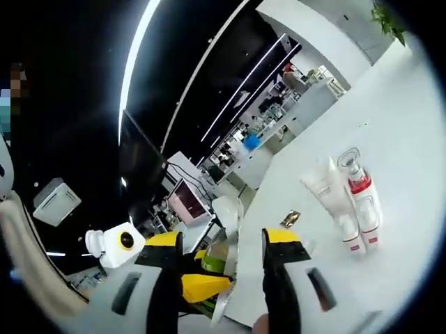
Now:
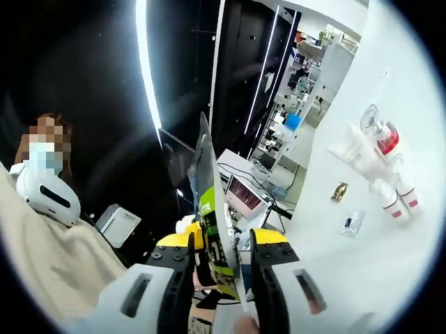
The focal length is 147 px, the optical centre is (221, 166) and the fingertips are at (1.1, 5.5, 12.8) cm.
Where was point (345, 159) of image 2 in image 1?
[314, 191]
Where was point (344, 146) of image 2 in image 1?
[316, 178]
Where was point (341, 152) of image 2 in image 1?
[311, 183]
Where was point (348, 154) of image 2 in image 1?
[317, 186]
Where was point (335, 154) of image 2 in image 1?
[306, 184]
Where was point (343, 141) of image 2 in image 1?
[316, 174]
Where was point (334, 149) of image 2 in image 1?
[306, 179]
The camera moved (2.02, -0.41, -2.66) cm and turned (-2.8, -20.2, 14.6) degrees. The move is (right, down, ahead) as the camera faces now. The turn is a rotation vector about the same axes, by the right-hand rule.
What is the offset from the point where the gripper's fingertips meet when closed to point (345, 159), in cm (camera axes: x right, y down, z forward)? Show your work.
Match in image 1: (314, 191)
Lens distortion: too large to triangulate
Estimated depth ~ 15.2 cm
Right of the camera ~ 17.5 cm
Down from the camera ~ -0.9 cm
Offset = (right, down, depth) - fingertips = (17.5, -0.9, 15.2) - (1.1, 5.5, 12.8) = (16.4, -6.4, 2.4) cm
Would the fingertips close on that exact spot? no
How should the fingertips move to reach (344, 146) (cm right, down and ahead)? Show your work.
Match in image 1: (316, 178)
Lens distortion: too large to triangulate
Estimated depth ~ 14.4 cm
Right of the camera ~ 16.4 cm
Down from the camera ~ -2.6 cm
Offset = (right, down, depth) - fingertips = (16.4, -2.6, 14.4) - (1.1, 5.5, 12.8) = (15.3, -8.1, 1.6) cm
Would the fingertips close on that exact spot? no
